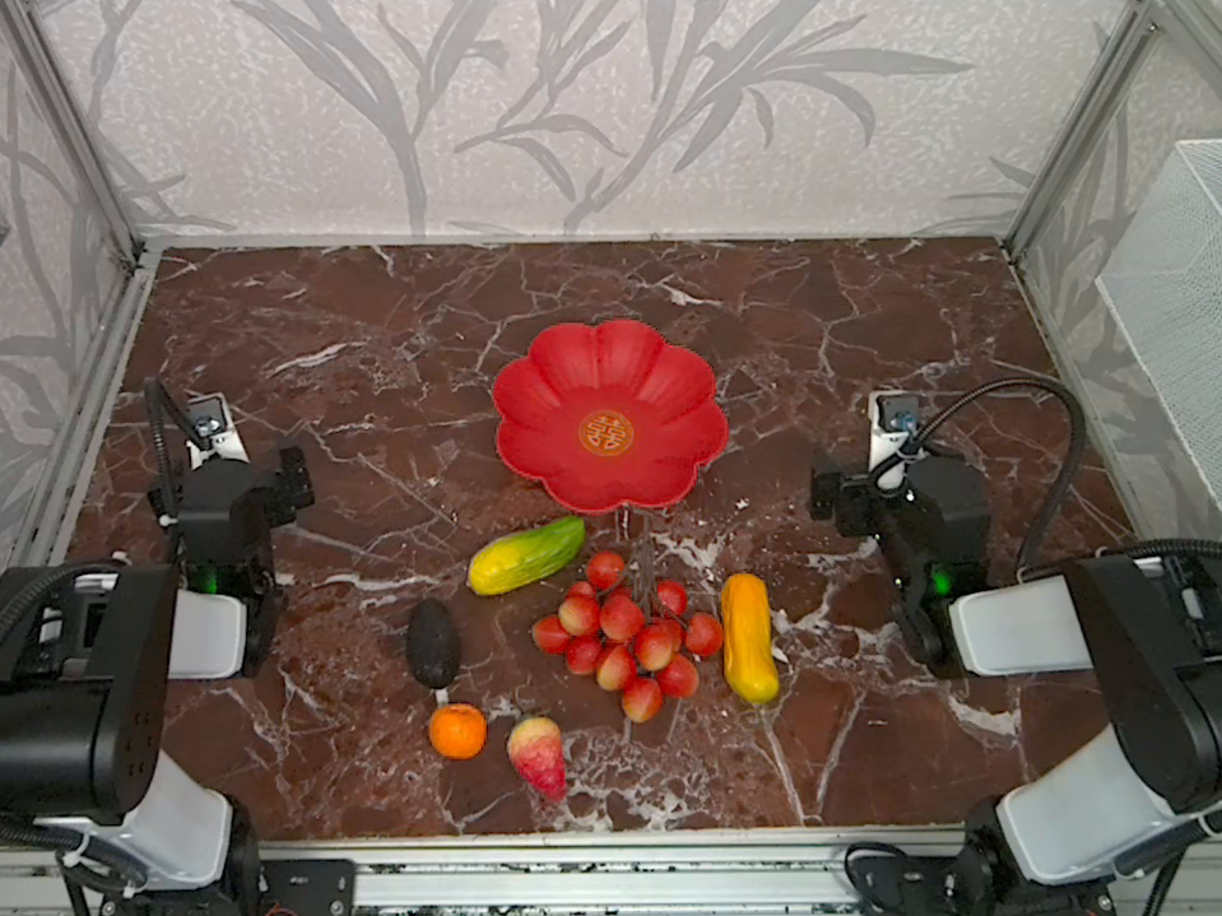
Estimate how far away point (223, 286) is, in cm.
119.4
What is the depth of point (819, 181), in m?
1.219
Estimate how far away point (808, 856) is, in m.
0.799
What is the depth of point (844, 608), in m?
0.934
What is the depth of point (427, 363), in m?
1.119
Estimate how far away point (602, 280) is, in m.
1.198
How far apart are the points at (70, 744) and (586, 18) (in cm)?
84.1
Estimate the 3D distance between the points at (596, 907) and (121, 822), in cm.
44.9
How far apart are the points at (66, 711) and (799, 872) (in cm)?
62.3
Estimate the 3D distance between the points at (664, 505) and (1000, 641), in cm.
38.6
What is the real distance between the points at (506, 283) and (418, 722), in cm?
54.5
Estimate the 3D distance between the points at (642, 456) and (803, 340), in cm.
27.0
